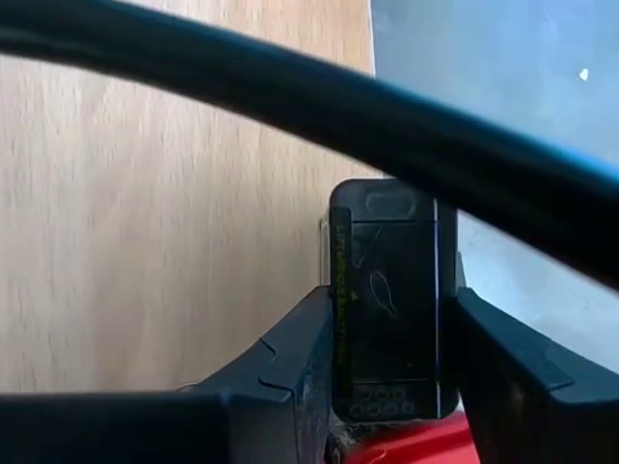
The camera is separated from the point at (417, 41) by 1.247 meters.
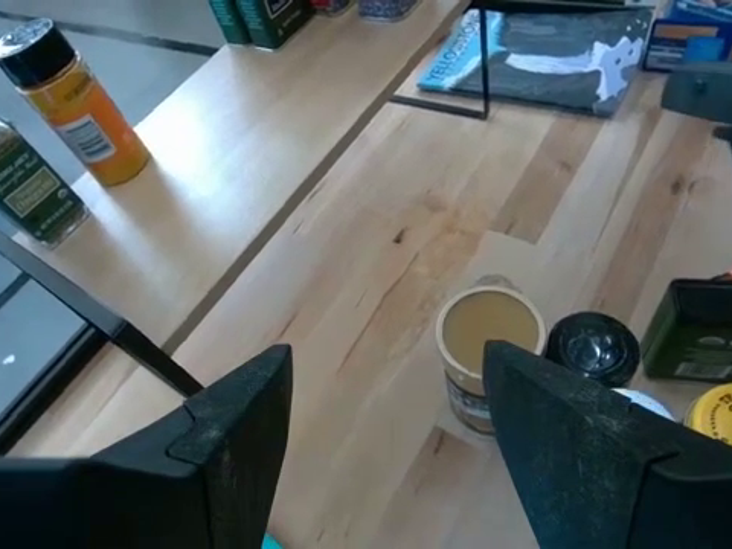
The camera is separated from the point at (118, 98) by 2.424 meters.
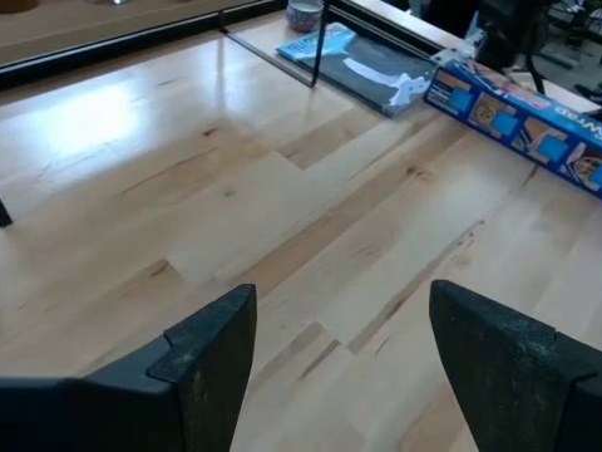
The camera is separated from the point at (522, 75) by 0.616 meters.
